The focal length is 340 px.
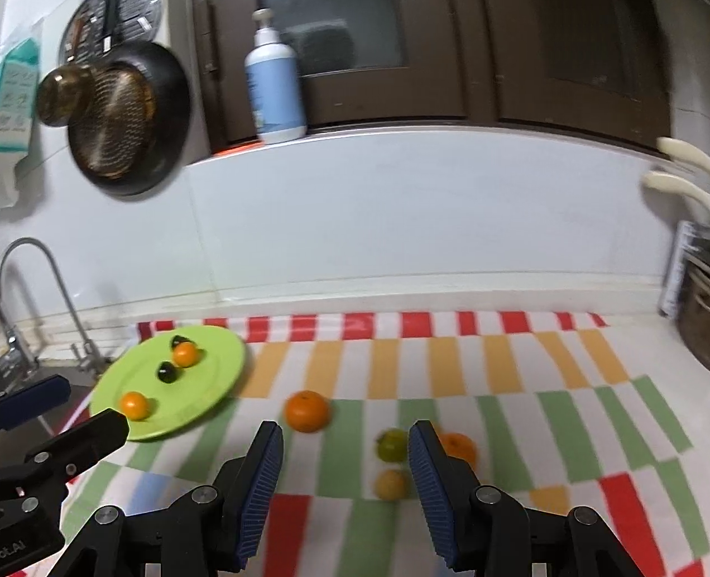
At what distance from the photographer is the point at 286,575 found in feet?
0.56

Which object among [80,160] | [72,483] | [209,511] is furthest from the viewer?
[80,160]

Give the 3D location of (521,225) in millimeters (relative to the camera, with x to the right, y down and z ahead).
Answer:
(215, -87, 407)

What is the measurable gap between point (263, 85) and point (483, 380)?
16.67 inches

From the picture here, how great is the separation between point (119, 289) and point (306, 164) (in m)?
0.38

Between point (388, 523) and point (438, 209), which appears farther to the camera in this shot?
point (438, 209)

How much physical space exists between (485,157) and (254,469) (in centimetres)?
40.5

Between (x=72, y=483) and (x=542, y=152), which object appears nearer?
(x=72, y=483)

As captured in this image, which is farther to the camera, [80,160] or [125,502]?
[80,160]

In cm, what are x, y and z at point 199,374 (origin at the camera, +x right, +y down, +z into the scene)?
(-19.3, 10.2, 38.6)

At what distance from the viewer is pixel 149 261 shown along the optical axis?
1.514 feet

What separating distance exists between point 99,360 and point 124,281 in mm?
137

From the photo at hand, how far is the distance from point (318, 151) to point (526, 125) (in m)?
0.29

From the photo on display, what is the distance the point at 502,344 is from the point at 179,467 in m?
0.38

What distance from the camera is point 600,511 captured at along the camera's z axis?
17.5 cm

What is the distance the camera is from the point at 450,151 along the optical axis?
37.6 cm

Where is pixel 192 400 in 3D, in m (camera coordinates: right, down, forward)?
(-0.184, 0.122, 0.341)

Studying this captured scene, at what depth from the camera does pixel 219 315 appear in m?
0.47

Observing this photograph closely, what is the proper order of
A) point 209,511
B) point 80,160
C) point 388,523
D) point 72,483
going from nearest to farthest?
point 209,511 → point 388,523 → point 72,483 → point 80,160

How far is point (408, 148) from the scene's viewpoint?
0.38m

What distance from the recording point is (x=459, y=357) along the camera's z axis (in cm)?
37.9

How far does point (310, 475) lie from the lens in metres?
0.25

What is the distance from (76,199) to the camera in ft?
1.36
